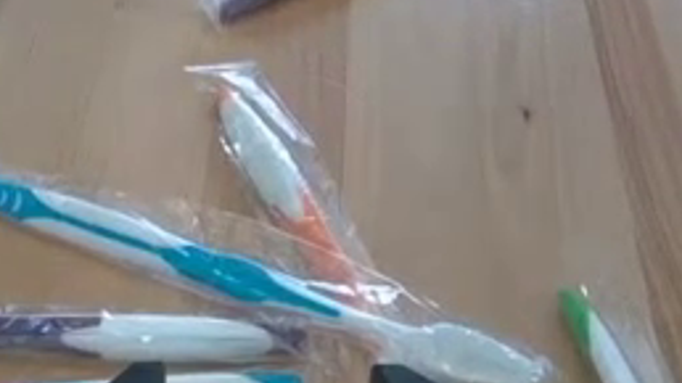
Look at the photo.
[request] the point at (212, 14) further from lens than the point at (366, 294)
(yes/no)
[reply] yes
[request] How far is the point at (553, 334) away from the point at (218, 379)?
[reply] Close to 10.2 centimetres.
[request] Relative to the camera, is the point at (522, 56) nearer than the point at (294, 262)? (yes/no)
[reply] no
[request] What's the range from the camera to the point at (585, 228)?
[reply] It's roughly 29.5 centimetres from the lens.
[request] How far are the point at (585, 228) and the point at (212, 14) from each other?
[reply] I'd say 16.2 centimetres.
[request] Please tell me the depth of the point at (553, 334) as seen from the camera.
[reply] 26.7 centimetres from the camera.
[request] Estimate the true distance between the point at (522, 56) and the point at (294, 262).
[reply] Around 13.5 centimetres, point to point.
